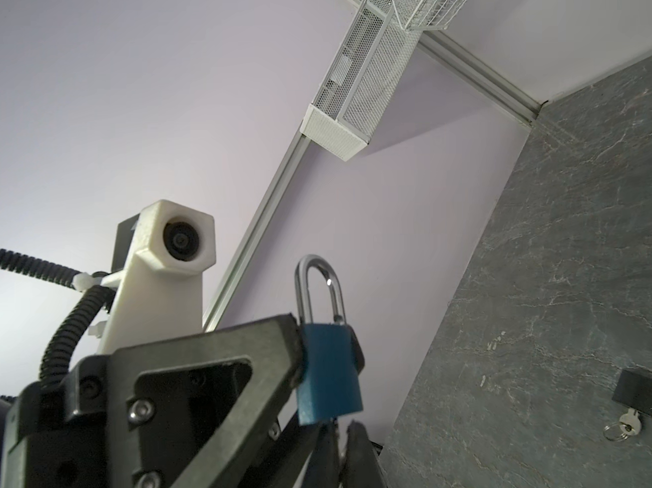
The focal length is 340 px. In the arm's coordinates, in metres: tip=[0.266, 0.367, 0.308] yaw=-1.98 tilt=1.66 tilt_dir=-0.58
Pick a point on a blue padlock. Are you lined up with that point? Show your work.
Blue padlock: pixel (329, 371)
Where the gripper would land if lowered vertically: (336, 442)
Offset right in the picture ≈ 0.015 m (measured in the arm's xy plane; from this camera angle, the point appears left of the landing spot)
Offset up in the picture ≈ 0.006 m
Picture right, in the arm's axes = (cos(yaw), sin(yaw)) = (cos(-1.98), sin(-1.98)) = (-0.398, -0.917)
Picture up, in the arm's axes = (-sin(yaw), cos(yaw)) = (0.917, -0.398)
Move = offset right × picture right + offset up × picture up = 0.015 × (-0.398, -0.917) + 0.006 × (0.917, -0.398) = (0.000, -0.016) m
Target = tip + move = (0.266, 0.367) + (0.000, -0.016) = (0.266, 0.351) m
Length of the move = √(0.000² + (-0.016)²) = 0.016 m
Lined up (within 0.02 m)? 0.016 < 0.02, so yes
